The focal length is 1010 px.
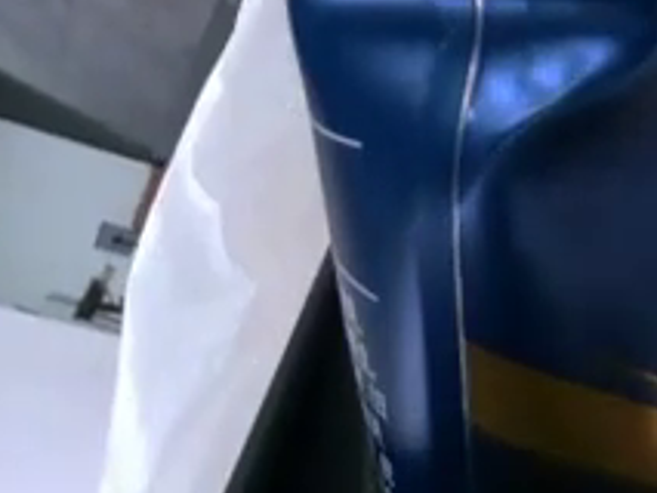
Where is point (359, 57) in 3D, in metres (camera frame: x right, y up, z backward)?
(0.002, 0.011, -0.059)

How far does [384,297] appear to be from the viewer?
0.065 meters

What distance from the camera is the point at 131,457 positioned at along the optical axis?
0.194 m

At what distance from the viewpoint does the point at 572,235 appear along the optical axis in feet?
0.194

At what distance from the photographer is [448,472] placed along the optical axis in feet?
0.226

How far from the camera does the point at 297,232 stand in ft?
0.686

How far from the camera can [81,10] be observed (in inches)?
27.69

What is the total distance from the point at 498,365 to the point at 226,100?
159mm

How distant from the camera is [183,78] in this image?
73.9 centimetres

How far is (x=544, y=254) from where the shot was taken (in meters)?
0.059

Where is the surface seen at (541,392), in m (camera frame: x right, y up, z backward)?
(0.014, -0.010, -0.064)

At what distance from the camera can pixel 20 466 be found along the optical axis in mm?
3316

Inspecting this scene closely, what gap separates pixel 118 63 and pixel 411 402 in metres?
0.706

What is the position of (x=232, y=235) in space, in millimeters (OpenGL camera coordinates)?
(-19, 2, -206)
